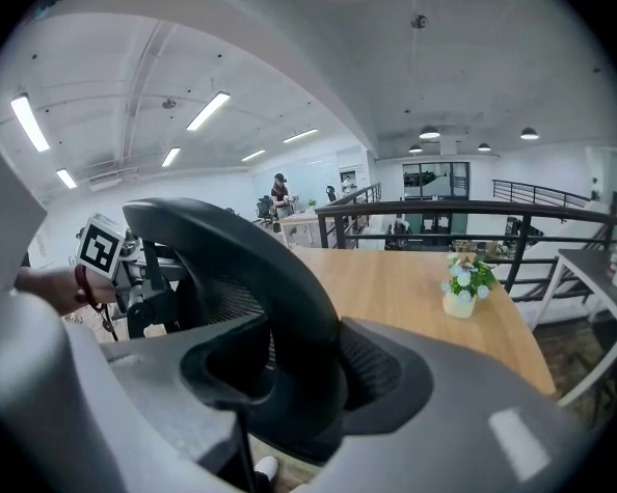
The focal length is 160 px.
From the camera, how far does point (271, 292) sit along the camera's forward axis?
0.092m

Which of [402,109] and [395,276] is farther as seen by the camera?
[402,109]

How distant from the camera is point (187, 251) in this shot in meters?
0.085

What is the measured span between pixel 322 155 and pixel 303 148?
0.774 meters

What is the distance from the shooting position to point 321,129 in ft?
15.726

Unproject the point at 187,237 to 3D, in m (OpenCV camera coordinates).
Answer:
(-0.075, -0.005, 0.083)

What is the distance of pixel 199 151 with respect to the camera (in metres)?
4.512

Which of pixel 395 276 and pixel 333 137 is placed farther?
pixel 333 137

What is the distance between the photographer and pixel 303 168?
5651mm

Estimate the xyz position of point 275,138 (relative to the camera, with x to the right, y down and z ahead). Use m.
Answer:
(-1.281, -4.305, 5.399)

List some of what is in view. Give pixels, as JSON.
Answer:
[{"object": "small potted plant", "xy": [466, 284]}]

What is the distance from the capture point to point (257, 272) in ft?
0.295

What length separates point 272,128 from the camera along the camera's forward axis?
191.49 inches

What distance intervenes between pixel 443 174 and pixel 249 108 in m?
8.336

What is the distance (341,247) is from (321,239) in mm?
188

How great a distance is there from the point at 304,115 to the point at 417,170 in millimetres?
5711

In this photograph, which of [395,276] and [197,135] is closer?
[395,276]

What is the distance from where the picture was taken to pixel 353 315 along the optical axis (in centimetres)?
53.4
